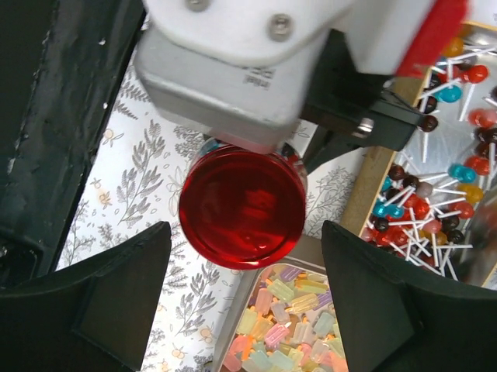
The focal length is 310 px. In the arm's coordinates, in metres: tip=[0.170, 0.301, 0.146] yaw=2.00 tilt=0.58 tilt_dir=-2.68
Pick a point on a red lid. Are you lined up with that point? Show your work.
Red lid: at (242, 201)
Where the gripper would land: (246, 228)
Gap right in the picture ≈ -0.001 m
Gap up in the picture ≈ 0.014 m
Picture right, in the arm's axes = (cos(yaw), sin(yaw)) = (cos(2.00), sin(2.00)) = (-0.416, 0.909)
Picture up, in the arm's axes = (-sin(yaw), cos(yaw)) = (-0.909, -0.416)
Move = gap right × picture right + gap up × picture up = -0.001 × (-0.416, 0.909) + 0.014 × (-0.909, -0.416) = (-0.012, -0.007) m
New position = tip + move = (0.170, 0.301) + (-0.012, -0.007) = (0.158, 0.294) m
Distance to move = √((-0.012)² + (-0.007)²) = 0.014 m
Lined up (within 0.02 m)? 0.014 < 0.02, so yes
